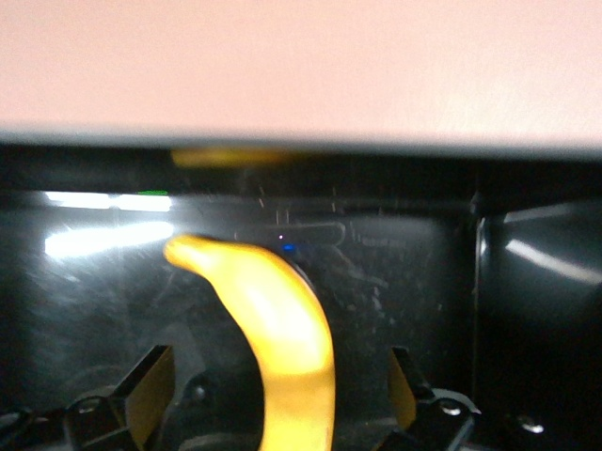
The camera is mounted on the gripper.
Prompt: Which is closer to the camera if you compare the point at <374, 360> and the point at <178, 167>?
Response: The point at <178, 167>.

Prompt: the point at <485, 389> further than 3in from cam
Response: Yes.

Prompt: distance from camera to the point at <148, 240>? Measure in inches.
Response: 7.9in.

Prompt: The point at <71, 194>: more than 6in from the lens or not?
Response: Yes.

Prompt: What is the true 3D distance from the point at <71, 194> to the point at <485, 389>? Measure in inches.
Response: 9.8in.

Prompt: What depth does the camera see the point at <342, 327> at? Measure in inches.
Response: 7.9in.

